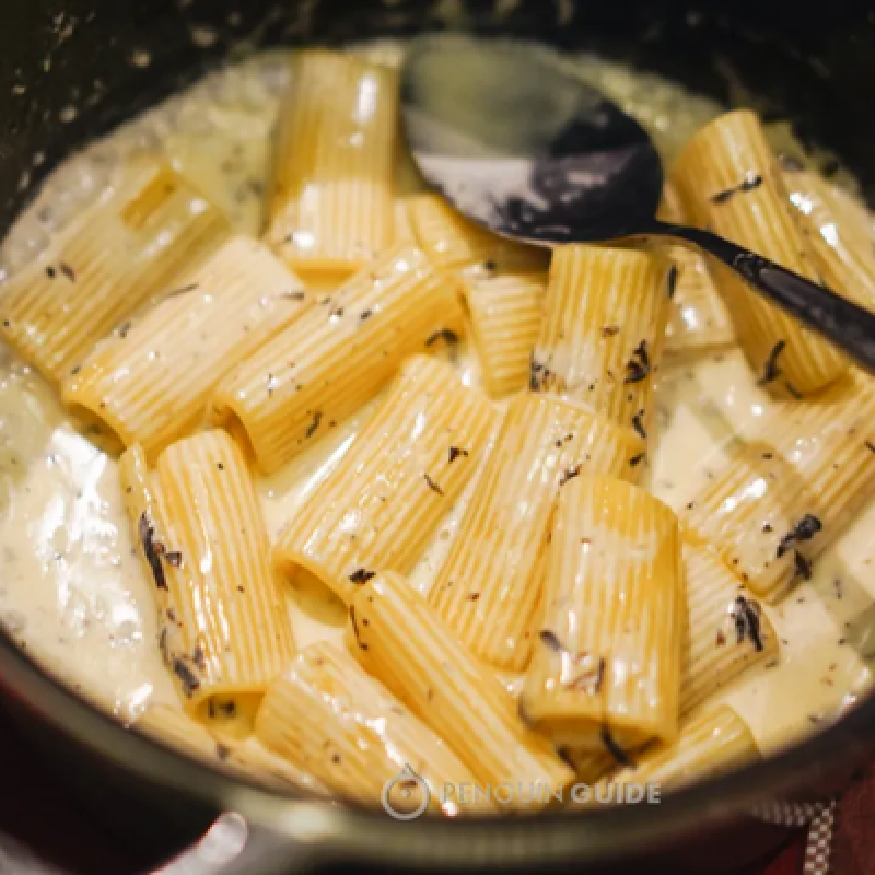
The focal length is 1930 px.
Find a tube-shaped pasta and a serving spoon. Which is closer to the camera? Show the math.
Tube-shaped pasta: at (211, 576), depth: about 28.4 cm
Serving spoon: at (613, 195), depth: about 32.9 cm
Depths: 28.4 < 32.9
Answer: tube-shaped pasta
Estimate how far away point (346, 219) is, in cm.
32.6
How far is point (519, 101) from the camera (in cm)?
34.5
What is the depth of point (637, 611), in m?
0.27
